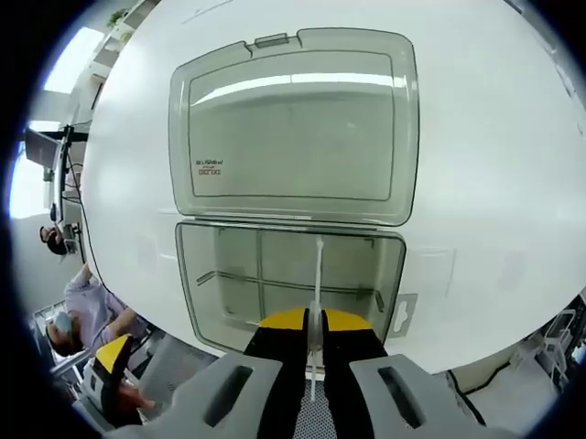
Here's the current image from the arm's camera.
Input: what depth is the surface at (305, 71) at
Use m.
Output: 0.087 meters
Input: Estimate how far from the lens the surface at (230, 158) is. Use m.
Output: 0.117 meters
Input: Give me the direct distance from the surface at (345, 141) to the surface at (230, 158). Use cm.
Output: 7.5 centimeters
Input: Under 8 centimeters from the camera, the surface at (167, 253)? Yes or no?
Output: no
